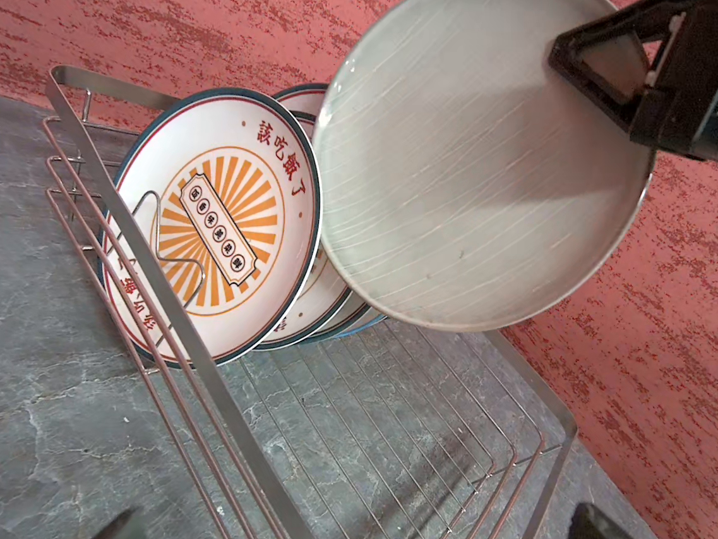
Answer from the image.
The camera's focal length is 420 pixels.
From the look of it, the spot at (414, 360) is 20.3 inches from the camera.
Out of the spot at (586, 110) and the spot at (288, 455), closest to the camera is the spot at (586, 110).
The estimated distance from the spot at (586, 110) to the spot at (288, 455) is 11.3 inches.
Out of the spot at (203, 362) and the spot at (710, 256), the one further from the camera is the spot at (710, 256).
The difference in camera distance, the spot at (442, 475) minus the spot at (703, 153), is 8.9 inches.
The vector from the spot at (203, 362) to the spot at (414, 360) has a length of 14.1 inches.
